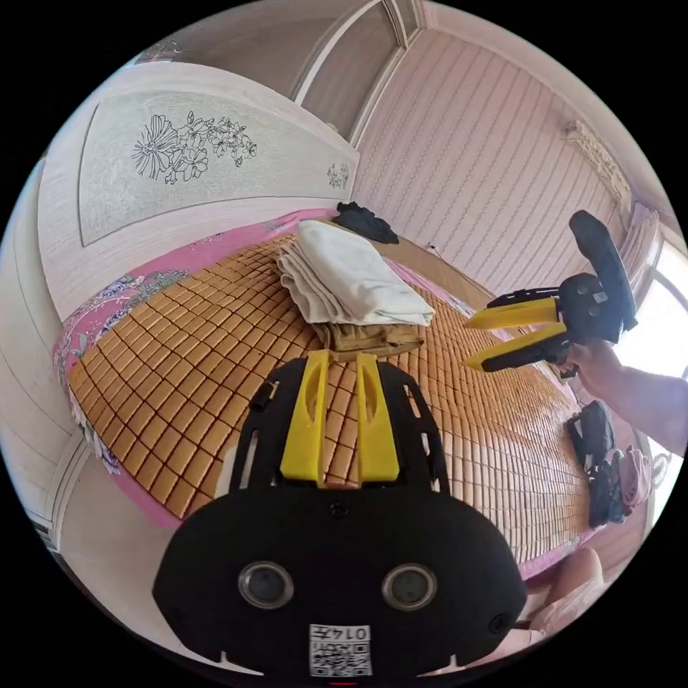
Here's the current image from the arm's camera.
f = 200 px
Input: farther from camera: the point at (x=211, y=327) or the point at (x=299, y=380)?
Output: The point at (x=211, y=327).
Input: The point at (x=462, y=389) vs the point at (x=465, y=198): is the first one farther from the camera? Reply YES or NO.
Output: NO.
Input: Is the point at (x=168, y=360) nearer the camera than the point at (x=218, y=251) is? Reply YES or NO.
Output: YES.
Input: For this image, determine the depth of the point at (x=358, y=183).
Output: 52.8 inches.
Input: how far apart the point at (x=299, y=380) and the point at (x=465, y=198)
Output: 76.2 inches.
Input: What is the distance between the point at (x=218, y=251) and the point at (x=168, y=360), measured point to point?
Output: 14.3 inches.
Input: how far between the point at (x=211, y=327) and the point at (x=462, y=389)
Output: 19.8 inches.
